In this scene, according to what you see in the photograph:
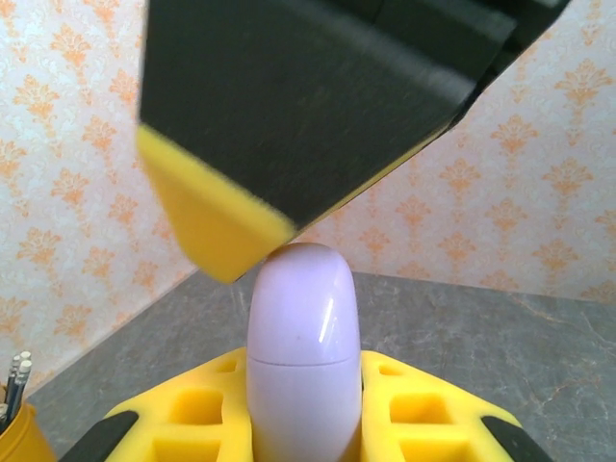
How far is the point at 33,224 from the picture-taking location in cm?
50.5

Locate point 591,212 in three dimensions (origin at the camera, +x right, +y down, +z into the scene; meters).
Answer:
(0.404, -0.028, 0.526)

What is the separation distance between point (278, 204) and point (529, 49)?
1.859 feet

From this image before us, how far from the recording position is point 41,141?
1.667 feet

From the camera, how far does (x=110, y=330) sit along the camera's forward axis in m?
0.614

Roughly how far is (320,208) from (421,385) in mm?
38

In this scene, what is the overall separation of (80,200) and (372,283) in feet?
1.547

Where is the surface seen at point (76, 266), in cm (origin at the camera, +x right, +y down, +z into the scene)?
(-34.0, 5.1, 56.3)

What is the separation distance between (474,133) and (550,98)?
0.099 meters

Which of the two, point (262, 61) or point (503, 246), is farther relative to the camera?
point (503, 246)

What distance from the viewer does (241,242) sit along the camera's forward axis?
0.073 metres

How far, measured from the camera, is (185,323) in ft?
1.922

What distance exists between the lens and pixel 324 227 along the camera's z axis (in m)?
0.736

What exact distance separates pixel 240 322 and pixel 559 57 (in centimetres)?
56.2

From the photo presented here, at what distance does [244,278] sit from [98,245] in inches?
9.68

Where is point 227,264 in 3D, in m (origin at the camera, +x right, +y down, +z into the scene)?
(-0.017, 0.007, 0.084)

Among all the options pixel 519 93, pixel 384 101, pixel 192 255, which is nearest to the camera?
pixel 384 101

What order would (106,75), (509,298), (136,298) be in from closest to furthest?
(509,298), (106,75), (136,298)

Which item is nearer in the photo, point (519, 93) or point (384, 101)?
point (384, 101)

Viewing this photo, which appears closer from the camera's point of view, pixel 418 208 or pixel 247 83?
pixel 247 83

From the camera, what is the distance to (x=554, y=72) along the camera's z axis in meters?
0.485

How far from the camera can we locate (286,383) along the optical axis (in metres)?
0.059

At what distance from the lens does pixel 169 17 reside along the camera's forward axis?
0.062 m
